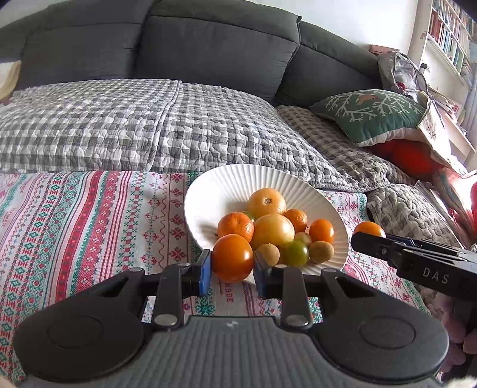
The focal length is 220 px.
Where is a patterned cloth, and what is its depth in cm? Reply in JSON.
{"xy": [71, 231], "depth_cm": 21.1}
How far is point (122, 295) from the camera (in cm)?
7.0
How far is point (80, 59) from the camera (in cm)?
55.3
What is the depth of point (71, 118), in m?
0.302
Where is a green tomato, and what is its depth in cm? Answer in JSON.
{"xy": [295, 253], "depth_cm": 22.0}
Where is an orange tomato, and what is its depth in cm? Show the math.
Location: (232, 255)
Endpoints: (232, 234), (232, 282)
Size in the image = 282 - 234 = 48 px
True size ~ 3.3 cm
Distance = focal length * true size / size in the image = 220 * 3.3 / 48 = 15.1 cm
